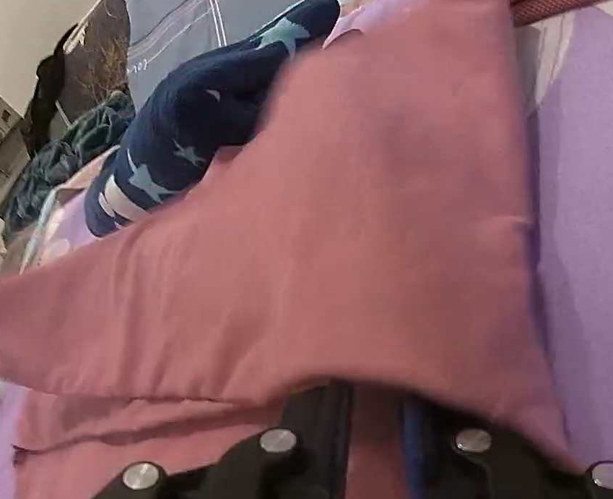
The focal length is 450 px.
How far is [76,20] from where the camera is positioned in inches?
46.79

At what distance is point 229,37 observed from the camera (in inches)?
30.32

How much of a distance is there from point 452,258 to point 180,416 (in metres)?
0.124

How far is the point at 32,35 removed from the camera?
1.285 m

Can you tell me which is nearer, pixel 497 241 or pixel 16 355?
pixel 497 241

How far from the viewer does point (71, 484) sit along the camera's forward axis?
205mm

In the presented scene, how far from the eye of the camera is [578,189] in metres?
0.091

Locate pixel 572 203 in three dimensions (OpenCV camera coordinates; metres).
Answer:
(0.062, -0.011, 0.091)

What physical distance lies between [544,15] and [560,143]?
0.074 meters

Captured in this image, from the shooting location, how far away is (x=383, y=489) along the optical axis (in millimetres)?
89

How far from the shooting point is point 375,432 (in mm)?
98

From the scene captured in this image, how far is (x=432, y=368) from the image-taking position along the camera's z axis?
8.8 centimetres

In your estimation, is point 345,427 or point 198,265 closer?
point 345,427

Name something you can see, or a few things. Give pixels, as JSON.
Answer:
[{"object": "pink garment", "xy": [357, 218]}]

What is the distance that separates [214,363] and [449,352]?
0.097m

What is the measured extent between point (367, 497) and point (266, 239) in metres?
0.108

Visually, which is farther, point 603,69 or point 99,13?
point 99,13

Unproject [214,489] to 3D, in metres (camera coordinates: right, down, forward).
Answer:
(-0.016, 0.040, 0.065)
